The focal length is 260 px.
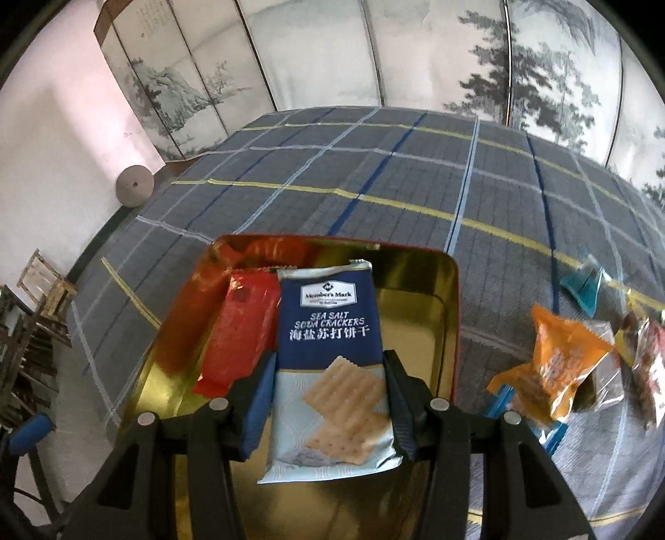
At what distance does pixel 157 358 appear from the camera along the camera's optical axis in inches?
5.63

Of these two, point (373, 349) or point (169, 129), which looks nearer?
point (373, 349)

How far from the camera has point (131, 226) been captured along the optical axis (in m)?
0.386

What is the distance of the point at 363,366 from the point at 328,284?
0.048 m

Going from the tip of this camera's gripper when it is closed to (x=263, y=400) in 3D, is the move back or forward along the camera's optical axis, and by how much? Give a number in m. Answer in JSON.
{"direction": "back", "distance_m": 0.040}

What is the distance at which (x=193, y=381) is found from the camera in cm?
17.2

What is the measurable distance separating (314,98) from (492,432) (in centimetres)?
120.6

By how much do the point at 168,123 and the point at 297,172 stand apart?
5.713 ft

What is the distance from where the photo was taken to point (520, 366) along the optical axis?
119mm

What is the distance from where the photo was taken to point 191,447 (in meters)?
0.053

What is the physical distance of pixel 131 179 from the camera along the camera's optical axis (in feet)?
6.424

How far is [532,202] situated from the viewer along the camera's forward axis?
206 millimetres

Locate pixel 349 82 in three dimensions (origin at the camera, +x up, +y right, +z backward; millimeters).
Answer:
(821, 90, -778)

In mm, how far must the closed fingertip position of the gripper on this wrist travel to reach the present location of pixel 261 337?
60

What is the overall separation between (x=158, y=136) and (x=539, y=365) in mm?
2305

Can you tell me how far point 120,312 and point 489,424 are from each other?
36.7cm

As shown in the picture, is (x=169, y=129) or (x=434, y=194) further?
(x=169, y=129)

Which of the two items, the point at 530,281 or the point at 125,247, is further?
the point at 125,247

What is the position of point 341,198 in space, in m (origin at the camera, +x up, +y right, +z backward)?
(0.095, 0.015, -0.262)

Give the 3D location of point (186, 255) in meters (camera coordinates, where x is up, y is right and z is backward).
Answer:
(0.038, -0.168, -0.270)

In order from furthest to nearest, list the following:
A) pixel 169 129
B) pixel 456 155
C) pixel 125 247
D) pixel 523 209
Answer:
pixel 169 129 > pixel 125 247 > pixel 456 155 > pixel 523 209

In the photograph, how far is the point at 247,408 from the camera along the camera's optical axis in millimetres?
74

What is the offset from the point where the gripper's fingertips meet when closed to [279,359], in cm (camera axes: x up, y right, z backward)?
(0.3, -2.3, 1.5)

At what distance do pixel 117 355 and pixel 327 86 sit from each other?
1.126m

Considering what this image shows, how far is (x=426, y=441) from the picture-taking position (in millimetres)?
62

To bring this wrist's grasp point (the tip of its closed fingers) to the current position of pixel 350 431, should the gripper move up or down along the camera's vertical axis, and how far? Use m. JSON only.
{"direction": "down", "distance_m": 0.022}

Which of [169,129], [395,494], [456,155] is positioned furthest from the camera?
[169,129]
